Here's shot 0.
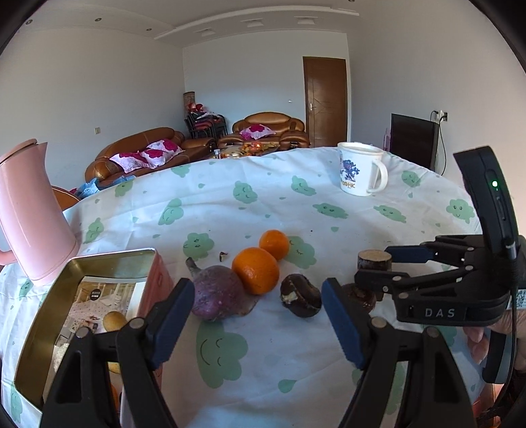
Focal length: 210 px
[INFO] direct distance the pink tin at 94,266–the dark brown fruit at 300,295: 24.6 centimeters.
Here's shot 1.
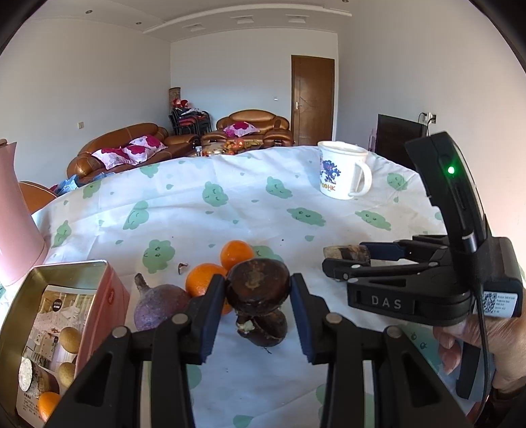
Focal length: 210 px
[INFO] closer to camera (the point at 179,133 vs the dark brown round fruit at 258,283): The dark brown round fruit at 258,283.
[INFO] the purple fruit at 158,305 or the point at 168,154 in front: The purple fruit at 158,305.
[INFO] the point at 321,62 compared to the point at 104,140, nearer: The point at 104,140.
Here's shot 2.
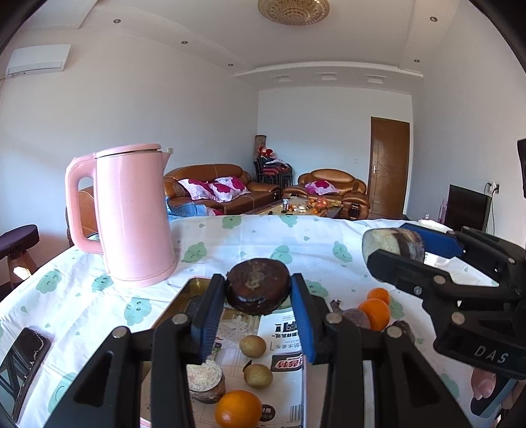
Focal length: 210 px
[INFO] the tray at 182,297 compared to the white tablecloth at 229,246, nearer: The tray.
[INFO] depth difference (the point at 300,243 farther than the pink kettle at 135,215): 17.3 centimeters.
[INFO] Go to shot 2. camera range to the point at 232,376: 15.4 centimeters.
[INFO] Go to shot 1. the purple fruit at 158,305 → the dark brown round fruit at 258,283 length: 7.5 centimeters.
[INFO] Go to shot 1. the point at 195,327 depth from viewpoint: 6.9 centimeters.
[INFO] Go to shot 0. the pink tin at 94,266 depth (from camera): 19.0 centimeters.
